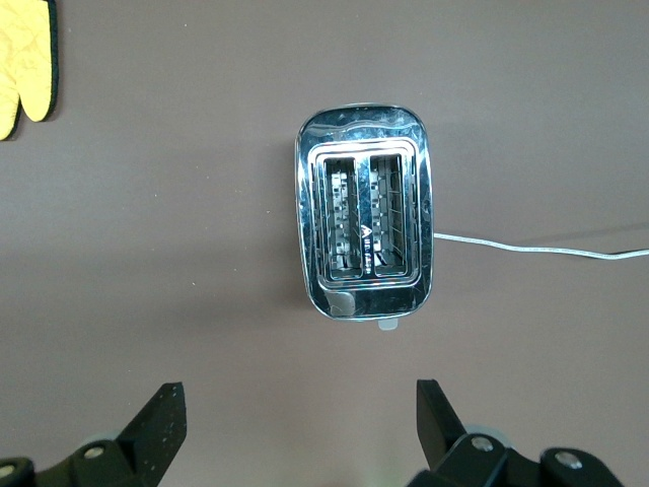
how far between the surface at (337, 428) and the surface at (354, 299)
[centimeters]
33.7 cm.
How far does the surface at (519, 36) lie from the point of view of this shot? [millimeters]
586 mm.
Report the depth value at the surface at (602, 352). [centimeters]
65.6 cm.
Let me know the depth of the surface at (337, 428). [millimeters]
682 mm.
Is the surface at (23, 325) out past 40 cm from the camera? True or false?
True.
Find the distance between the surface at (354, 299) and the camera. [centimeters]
46.2 cm.
